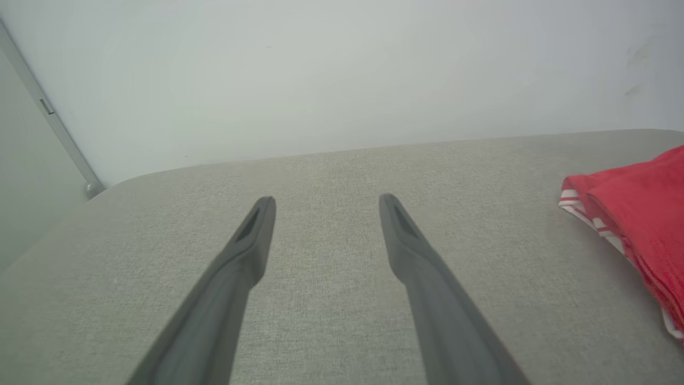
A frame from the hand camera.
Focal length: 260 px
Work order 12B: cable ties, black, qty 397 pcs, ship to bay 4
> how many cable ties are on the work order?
397 pcs
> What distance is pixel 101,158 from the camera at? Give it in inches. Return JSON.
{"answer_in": 26.8}
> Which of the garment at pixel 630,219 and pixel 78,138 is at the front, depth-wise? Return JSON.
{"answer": "garment at pixel 630,219"}
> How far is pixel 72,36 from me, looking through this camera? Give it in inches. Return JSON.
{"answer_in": 20.5}
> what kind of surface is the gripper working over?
It's a plain grey-beige surface with a fine fabric-like texture.
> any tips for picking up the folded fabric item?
Pinch a few layers together at a folded edge and lift slowly so it doesn't unfold.
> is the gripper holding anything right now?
No, the fingers are open with nothing between them.
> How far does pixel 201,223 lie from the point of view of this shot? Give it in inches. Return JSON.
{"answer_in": 11.9}
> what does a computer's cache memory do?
It keeps frequently used data close to the processor so it can be accessed faster.
